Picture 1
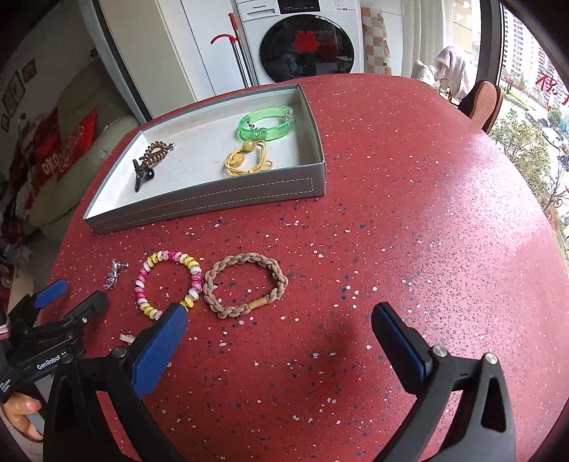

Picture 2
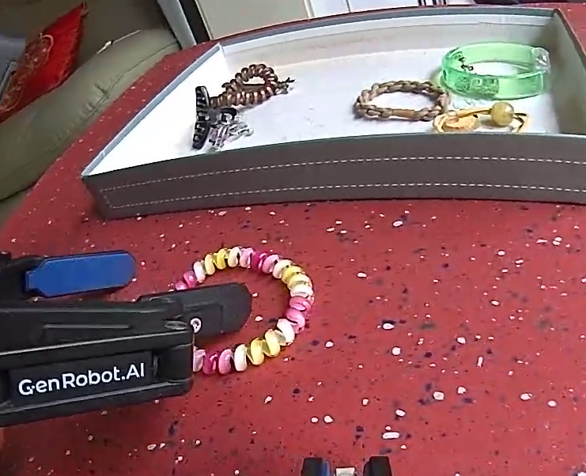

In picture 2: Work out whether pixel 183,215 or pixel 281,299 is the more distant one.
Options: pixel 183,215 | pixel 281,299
pixel 183,215
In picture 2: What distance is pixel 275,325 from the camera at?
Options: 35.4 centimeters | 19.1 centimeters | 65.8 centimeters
19.1 centimeters
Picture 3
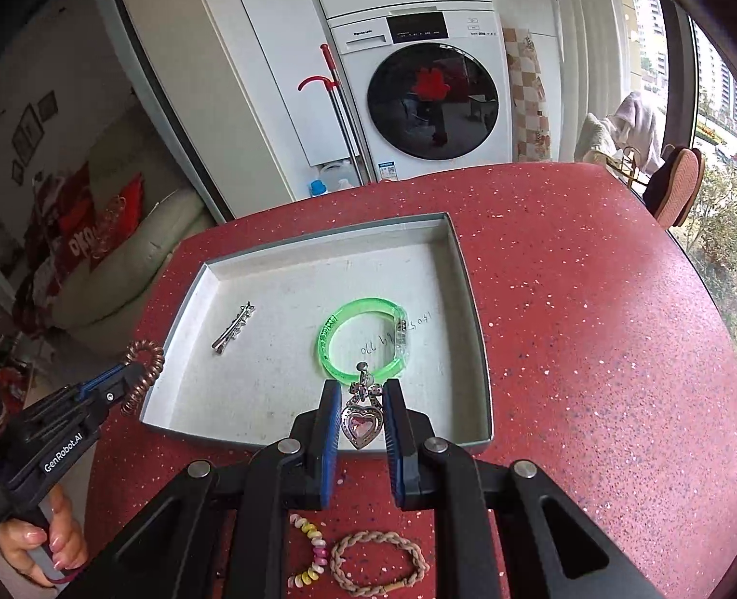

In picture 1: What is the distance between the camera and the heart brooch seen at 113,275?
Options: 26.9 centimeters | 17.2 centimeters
17.2 centimeters
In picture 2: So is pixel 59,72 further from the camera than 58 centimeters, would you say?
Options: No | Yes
Yes
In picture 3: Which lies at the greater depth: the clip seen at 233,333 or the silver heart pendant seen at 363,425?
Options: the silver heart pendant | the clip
the clip
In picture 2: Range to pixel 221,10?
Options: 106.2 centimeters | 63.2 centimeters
106.2 centimeters
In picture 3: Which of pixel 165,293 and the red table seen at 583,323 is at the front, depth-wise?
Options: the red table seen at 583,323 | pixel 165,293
the red table seen at 583,323
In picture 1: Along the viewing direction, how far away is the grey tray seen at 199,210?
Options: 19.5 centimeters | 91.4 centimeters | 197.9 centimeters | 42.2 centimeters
19.5 centimeters
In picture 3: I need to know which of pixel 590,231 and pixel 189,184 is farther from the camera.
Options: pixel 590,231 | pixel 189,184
pixel 189,184
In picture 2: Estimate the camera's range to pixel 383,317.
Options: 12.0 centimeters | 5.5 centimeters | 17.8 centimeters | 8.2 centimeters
17.8 centimeters
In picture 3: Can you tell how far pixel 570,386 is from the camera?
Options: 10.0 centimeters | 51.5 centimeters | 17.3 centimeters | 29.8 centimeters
17.3 centimeters
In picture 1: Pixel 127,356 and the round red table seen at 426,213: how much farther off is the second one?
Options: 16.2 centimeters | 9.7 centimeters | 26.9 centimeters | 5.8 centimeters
9.7 centimeters
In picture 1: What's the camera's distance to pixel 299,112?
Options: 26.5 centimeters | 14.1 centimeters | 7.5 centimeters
26.5 centimeters
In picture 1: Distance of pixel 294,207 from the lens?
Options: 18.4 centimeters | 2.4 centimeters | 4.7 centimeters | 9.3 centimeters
18.4 centimeters
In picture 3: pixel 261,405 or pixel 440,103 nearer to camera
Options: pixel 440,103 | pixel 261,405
pixel 261,405
